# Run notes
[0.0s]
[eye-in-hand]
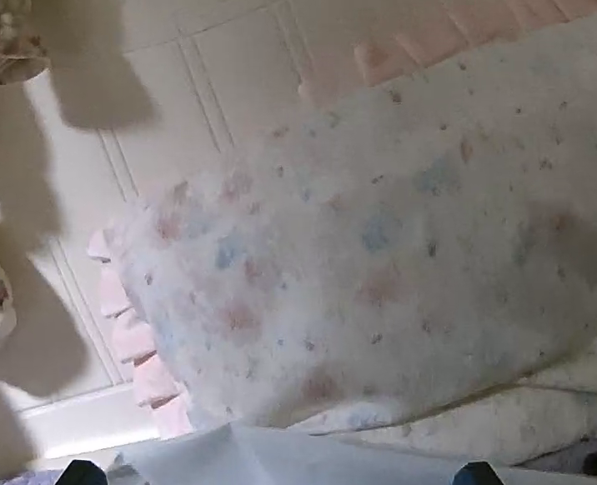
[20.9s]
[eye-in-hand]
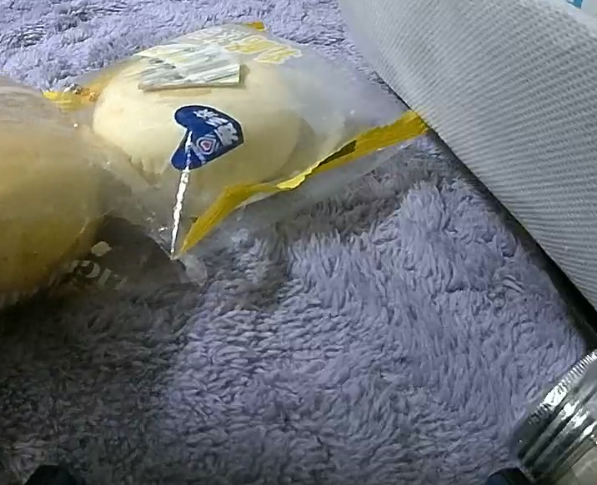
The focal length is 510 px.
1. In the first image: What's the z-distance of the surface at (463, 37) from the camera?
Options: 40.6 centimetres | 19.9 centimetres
40.6 centimetres
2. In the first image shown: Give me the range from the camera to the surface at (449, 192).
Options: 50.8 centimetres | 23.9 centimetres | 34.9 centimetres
34.9 centimetres
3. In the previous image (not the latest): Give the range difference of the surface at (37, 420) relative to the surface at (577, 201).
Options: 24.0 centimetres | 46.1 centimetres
24.0 centimetres
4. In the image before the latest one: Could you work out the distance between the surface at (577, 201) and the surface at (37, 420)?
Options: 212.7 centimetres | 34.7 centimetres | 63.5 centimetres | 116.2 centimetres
63.5 centimetres
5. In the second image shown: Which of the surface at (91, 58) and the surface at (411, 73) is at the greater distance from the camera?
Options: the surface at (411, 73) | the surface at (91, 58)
the surface at (91, 58)
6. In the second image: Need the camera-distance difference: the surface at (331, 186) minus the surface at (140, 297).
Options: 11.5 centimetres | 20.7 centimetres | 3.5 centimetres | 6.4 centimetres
3.5 centimetres
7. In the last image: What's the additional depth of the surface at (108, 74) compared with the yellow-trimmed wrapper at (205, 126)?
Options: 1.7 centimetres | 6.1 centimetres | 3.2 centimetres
3.2 centimetres
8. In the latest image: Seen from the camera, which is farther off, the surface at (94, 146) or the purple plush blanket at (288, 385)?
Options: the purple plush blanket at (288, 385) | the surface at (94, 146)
the surface at (94, 146)
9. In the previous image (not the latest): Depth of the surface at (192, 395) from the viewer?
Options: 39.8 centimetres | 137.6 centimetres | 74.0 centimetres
39.8 centimetres
